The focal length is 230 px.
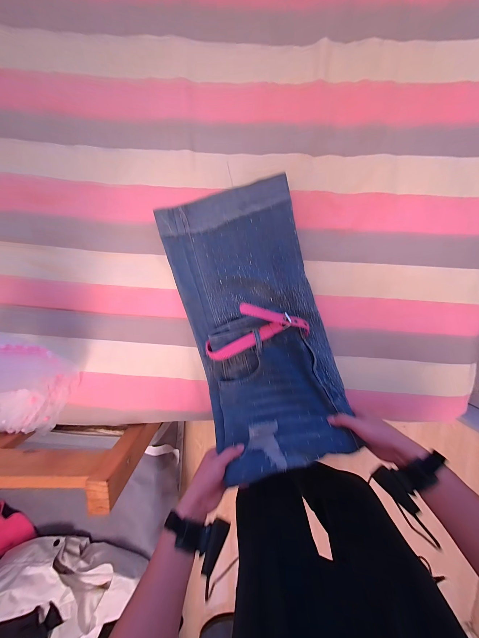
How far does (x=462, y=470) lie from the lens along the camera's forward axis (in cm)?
108.9

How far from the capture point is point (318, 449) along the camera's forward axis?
0.42m

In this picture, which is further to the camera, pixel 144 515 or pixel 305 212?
pixel 144 515

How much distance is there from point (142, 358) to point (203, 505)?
344mm

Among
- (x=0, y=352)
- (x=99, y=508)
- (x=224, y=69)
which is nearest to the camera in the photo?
(x=0, y=352)

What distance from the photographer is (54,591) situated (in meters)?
0.56

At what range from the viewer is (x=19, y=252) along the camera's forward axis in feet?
1.73

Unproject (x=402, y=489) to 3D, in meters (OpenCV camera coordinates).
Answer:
(0.265, 0.276, 0.367)

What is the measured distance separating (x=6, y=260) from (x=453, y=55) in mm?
1066

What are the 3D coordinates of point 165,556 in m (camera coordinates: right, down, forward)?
(-0.110, 0.351, 0.335)

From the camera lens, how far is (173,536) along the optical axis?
0.35 metres

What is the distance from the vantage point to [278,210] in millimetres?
503

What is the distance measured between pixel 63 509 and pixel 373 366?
96.1 centimetres

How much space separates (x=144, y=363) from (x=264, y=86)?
0.71m

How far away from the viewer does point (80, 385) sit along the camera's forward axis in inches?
21.14

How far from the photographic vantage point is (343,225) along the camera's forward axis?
564mm

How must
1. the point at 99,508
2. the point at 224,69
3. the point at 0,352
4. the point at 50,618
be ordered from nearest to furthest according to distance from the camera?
the point at 0,352 < the point at 99,508 < the point at 224,69 < the point at 50,618

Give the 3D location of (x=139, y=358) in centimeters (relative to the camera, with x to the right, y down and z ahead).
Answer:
(-25.5, 10.0, 57.6)

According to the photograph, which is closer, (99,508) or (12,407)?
(99,508)

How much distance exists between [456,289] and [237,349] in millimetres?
512

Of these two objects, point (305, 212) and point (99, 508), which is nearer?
point (99, 508)

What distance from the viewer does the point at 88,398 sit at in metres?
0.55

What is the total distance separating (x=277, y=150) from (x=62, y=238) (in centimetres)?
54.7
